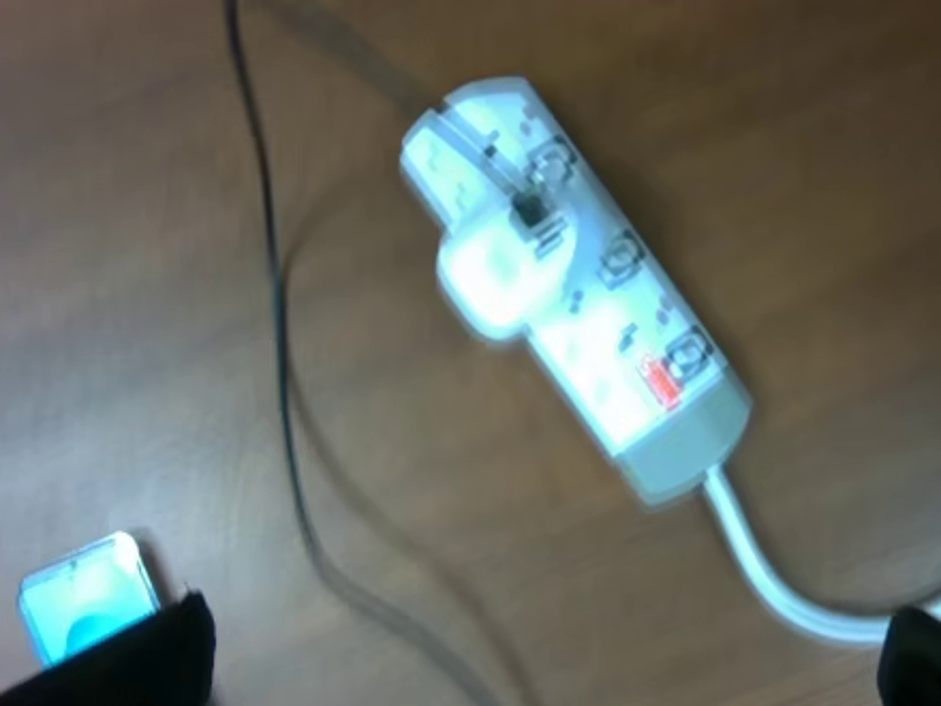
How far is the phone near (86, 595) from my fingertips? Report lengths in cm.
about 35.2 cm

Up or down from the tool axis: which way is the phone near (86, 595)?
down

